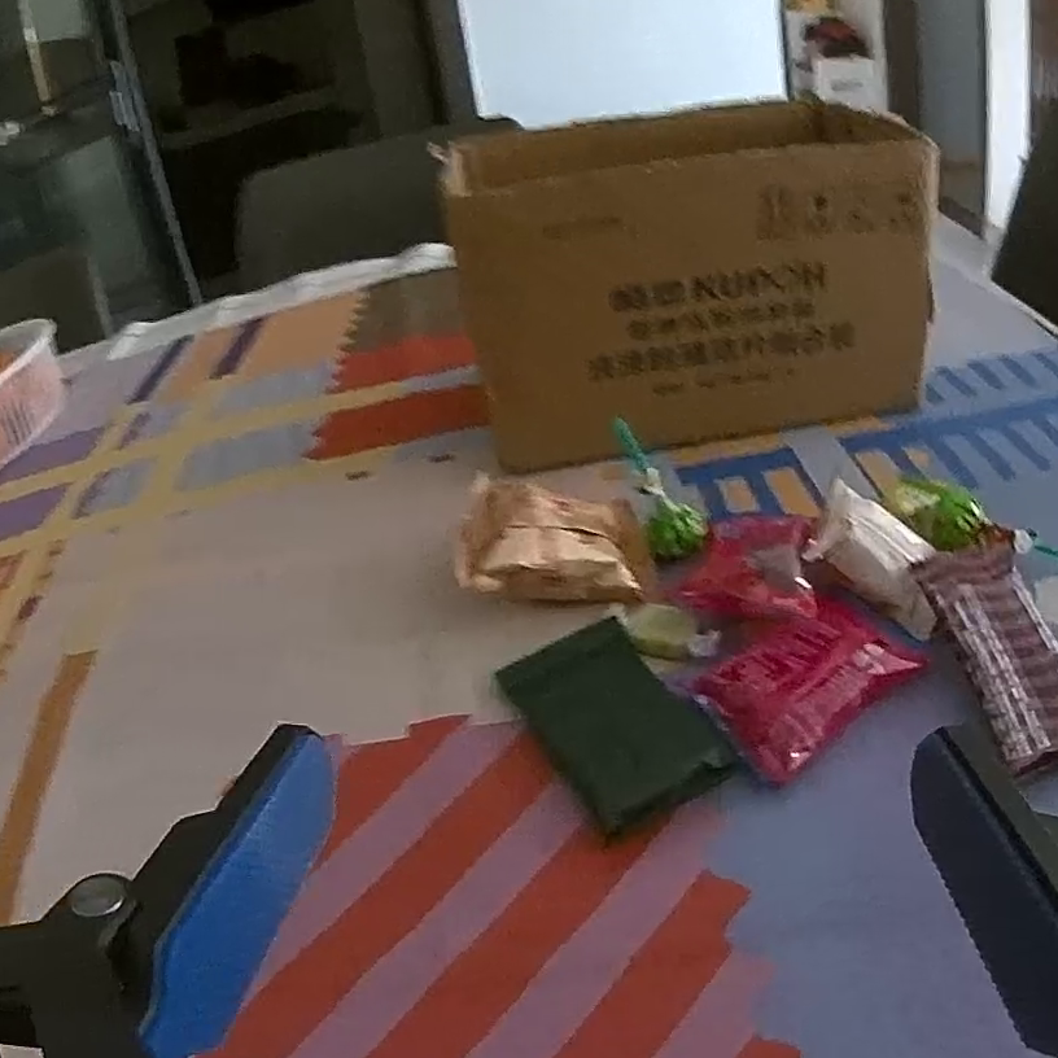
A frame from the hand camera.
### From the camera's view, can you rule out the golden packet at (547, 541) being to the left of the pink packet at (813, 680)? Format: JSON
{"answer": "no"}

### Suppose the robot is aiming for the dark green packet at (619, 738) but is positioned above the pink packet at (813, 680) by mistake. To fix this, should it move left or right? Format: JSON
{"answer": "left"}

### To move the cardboard box at (696, 284) off the picture by the shortest route, should it be slid right or left? Format: JSON
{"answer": "right"}

